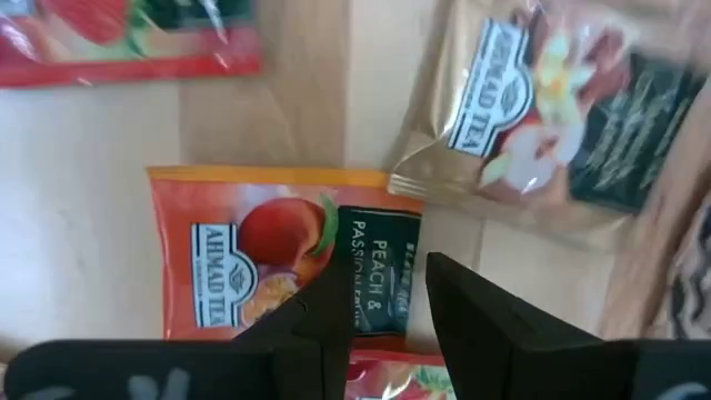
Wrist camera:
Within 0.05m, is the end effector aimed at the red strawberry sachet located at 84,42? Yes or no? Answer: no
